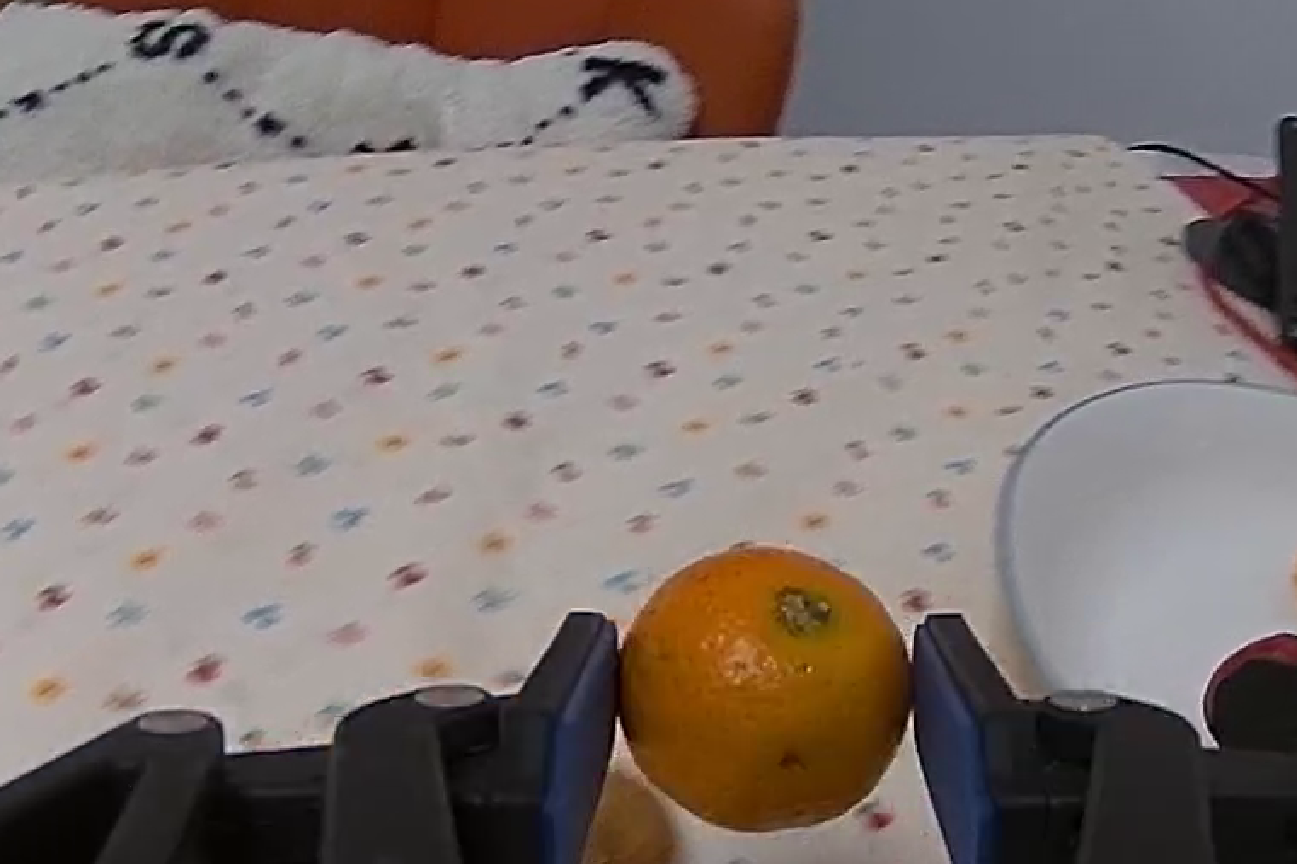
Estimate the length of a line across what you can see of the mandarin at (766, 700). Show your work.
True size ≈ 3.6 cm
Edges: (766, 546), (766, 834)
Apparent size = 834 - 546 = 288 px
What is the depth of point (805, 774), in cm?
14.1
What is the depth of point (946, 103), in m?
1.576
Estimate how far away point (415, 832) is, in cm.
8.1
